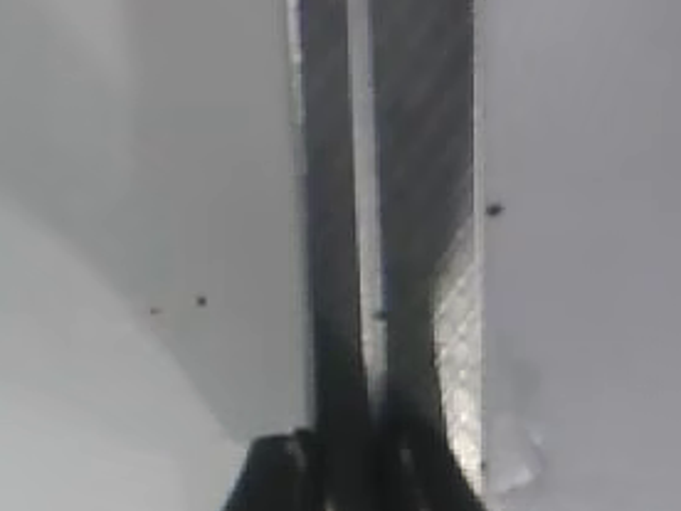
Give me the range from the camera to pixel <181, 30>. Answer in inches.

About 4.5 in.

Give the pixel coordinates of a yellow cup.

No yellow cup in this image.

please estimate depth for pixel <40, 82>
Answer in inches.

About 4.5 in.

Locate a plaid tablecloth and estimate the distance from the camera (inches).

Not in frame.

